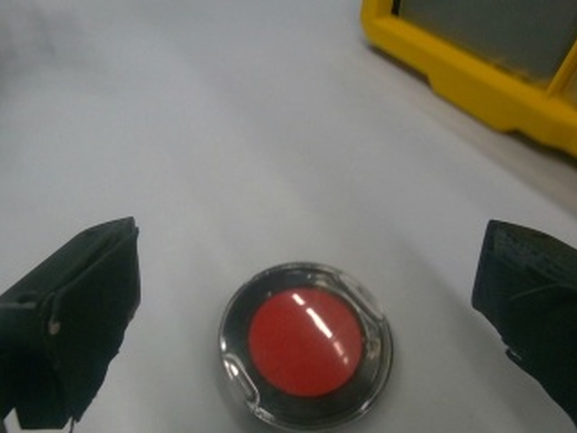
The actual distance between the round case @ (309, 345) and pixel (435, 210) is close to ninety-five millimetres.
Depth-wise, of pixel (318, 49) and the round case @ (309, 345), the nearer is the round case @ (309, 345).
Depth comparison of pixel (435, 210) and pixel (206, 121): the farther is pixel (206, 121).
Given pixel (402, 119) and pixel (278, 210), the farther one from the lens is pixel (402, 119).
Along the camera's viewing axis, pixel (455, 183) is two hundred three millimetres out.
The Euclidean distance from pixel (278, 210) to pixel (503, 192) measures one hundred twelve millimetres.
